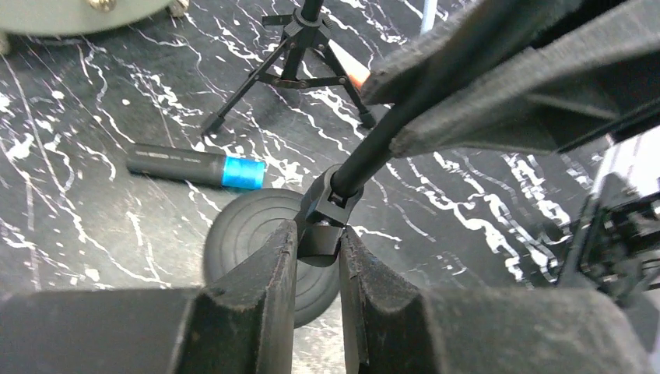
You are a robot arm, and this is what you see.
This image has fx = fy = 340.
(1) I need the approach-axis distance from the fingertips to the small blue cylinder at pixel 243,171.
Solution: about 10.6 centimetres
(2) How far to the side of the end effector does the small blue cylinder at pixel 243,171 lie?
Solution: left 6.3 centimetres
(3) On which side, left or right, of the fingers is the small black tripod at pixel 306,34?
Solution: left
